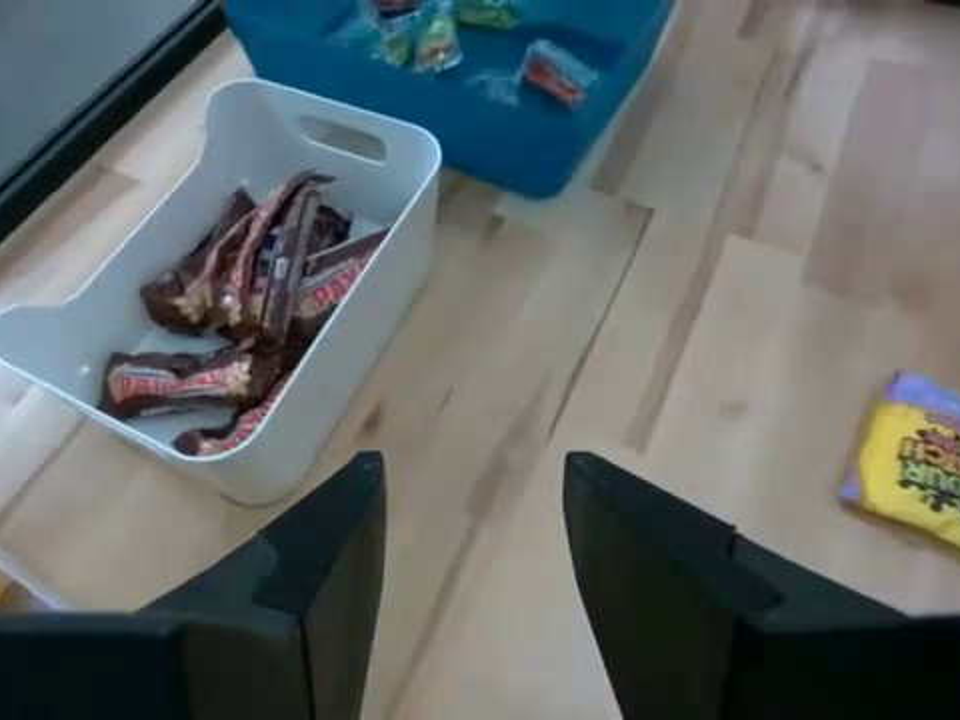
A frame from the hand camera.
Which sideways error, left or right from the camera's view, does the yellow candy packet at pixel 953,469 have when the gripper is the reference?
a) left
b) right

b

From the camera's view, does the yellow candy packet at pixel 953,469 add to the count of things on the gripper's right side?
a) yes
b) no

a

